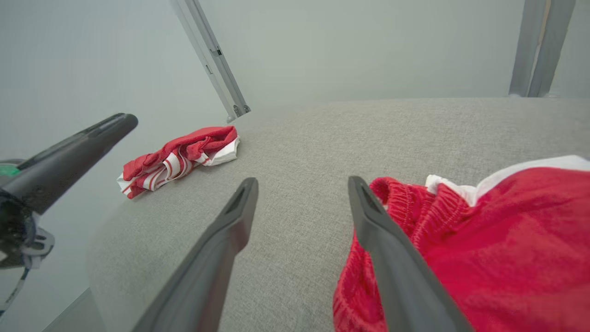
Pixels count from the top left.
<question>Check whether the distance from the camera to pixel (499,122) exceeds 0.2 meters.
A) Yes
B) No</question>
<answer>A)</answer>
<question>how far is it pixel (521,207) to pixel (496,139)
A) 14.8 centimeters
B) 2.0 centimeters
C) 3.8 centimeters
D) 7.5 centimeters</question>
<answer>A)</answer>
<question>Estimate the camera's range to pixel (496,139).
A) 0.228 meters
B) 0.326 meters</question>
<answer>A)</answer>
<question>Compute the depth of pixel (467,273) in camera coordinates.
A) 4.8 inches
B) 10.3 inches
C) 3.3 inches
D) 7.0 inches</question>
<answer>A)</answer>
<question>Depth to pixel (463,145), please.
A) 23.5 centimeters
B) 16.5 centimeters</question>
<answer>A)</answer>
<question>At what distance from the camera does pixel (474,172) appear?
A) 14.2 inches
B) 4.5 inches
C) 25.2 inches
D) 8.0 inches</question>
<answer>D)</answer>
